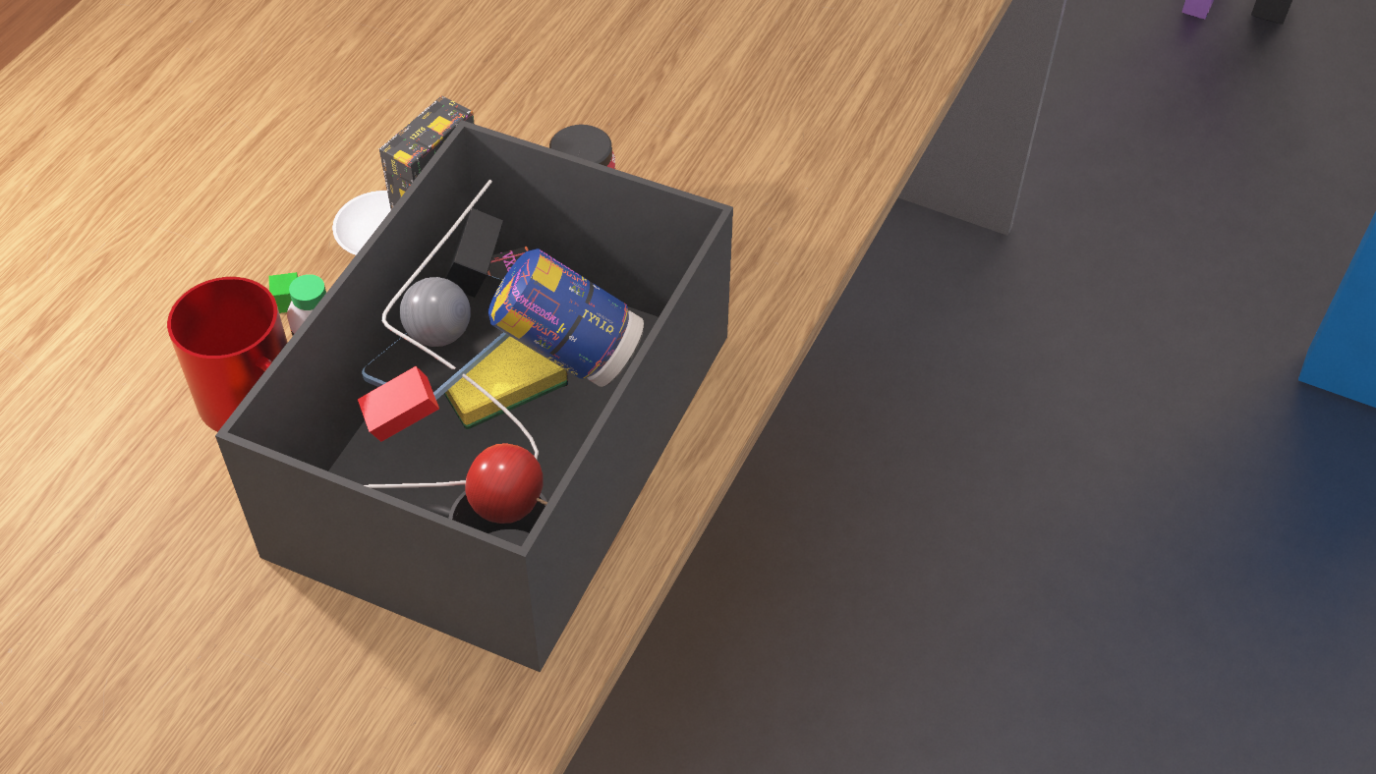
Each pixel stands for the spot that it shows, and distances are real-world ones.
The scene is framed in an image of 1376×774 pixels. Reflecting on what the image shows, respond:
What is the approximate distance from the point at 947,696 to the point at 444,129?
100.7 centimetres

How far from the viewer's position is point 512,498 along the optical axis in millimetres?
1220

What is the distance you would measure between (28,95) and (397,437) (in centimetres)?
62.2

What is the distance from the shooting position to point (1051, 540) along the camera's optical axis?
2.153 metres

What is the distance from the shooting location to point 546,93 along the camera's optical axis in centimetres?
169.4

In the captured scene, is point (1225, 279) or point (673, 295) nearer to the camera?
point (673, 295)

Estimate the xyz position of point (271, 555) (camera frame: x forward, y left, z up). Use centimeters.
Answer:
(132.2, 34.2, -13.8)

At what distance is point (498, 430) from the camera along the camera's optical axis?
55.74 inches

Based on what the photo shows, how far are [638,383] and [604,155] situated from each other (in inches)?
11.93

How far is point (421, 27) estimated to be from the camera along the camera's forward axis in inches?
69.22

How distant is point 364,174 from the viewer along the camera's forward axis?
1617 mm

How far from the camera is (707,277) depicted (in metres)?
1.352

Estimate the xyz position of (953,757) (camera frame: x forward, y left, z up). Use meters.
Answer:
(1.957, -0.323, -0.451)

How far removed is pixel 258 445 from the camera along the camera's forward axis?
119.7 cm

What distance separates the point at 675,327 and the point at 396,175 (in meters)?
0.300

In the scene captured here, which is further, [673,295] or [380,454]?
[380,454]

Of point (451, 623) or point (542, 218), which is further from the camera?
point (542, 218)
